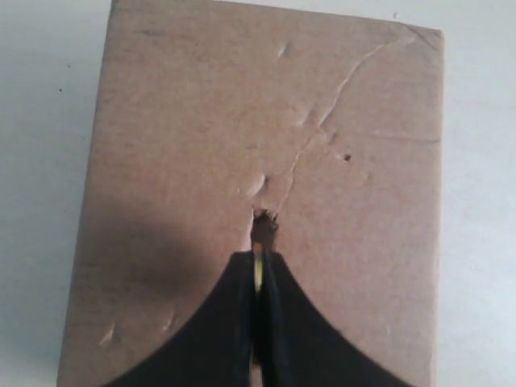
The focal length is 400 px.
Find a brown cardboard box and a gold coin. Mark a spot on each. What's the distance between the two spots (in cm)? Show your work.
Brown cardboard box: pixel (243, 121), depth: about 15.0 cm
Gold coin: pixel (258, 274), depth: about 10.1 cm
Offset in the image plane: about 4.6 cm
Depth offset = 15.0 - 10.1 = 4.9 cm
Distance = sqrt(offset in the image plane^2 + depth offset^2) = sqrt(4.6^2 + 4.9^2) = 6.7 cm
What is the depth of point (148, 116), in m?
0.15
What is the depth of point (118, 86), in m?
0.15
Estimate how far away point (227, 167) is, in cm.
14.8
